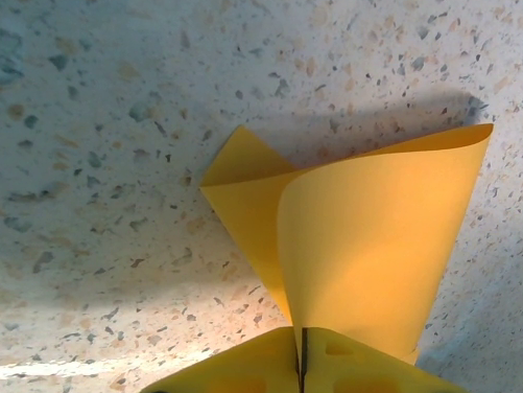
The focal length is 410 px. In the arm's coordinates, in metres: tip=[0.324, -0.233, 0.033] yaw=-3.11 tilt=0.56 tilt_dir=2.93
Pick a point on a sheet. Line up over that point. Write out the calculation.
Sheet: pixel (370, 241)
Going straight down, the gripper lands at: (262, 292)
Gap right in the image ≈ 0.030 m
Gap up in the image ≈ 0.007 m
Image right, in the arm's axes = (cos(yaw), sin(yaw)) = (cos(-3.11), sin(-3.11)) = (-1.000, -0.032)
Image up, in the arm's axes = (-sin(yaw), cos(yaw)) = (0.032, -1.000)
Move = gap right * image right + gap up * image up = 0.030 * (-1.000, -0.032) + 0.007 * (0.032, -1.000) = (-0.030, -0.008) m
Goal = tip + move = (0.324, -0.233) + (-0.030, -0.008) = (0.294, -0.241) m
Length of the move = sqrt((-0.030)^2 + (-0.008)^2) = 0.031 m
Already lined up (within 0.02 m)? 0.031 >= 0.02, so no
